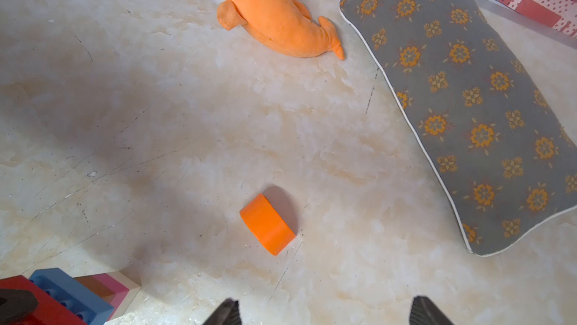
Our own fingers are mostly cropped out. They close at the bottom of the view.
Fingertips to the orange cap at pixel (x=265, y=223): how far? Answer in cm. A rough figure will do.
18 centimetres

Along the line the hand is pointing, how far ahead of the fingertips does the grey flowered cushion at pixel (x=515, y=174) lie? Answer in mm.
192 millimetres

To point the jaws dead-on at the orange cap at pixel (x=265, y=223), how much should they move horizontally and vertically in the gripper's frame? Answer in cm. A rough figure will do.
6 centimetres left, 7 centimetres down

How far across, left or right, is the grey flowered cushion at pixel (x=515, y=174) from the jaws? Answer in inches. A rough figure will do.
8 inches right

